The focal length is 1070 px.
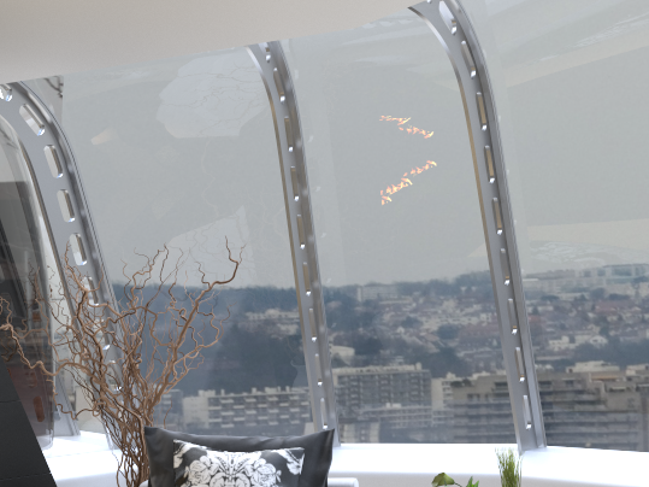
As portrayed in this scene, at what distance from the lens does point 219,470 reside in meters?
4.98

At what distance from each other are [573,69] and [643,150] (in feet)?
1.82

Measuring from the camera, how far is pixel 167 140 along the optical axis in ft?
22.3

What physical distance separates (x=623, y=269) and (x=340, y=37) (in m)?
1.99

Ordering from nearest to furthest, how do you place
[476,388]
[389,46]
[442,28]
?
1. [442,28]
2. [389,46]
3. [476,388]

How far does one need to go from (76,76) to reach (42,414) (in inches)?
84.4

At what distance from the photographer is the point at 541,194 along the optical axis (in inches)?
240

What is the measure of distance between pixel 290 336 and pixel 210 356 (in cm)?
60

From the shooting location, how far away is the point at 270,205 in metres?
6.70

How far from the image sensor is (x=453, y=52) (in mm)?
5818

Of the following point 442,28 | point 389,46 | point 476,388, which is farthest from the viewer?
point 476,388

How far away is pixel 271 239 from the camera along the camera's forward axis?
22.1 ft

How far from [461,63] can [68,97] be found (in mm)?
2515

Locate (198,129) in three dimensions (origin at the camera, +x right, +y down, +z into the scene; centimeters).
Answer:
(-79, -71, 671)

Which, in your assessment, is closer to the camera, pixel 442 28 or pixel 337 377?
pixel 442 28

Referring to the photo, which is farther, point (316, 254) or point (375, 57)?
point (316, 254)

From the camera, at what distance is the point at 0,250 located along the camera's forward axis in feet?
21.5

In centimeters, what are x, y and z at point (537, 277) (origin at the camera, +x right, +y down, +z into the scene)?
(121, 20, 625)

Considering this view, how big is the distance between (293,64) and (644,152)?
202 cm

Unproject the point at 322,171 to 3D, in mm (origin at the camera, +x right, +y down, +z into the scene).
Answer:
(-19, -432, 6564)

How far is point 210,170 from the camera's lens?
266 inches

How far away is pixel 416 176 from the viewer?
21.0 ft

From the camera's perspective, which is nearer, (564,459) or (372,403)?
(564,459)
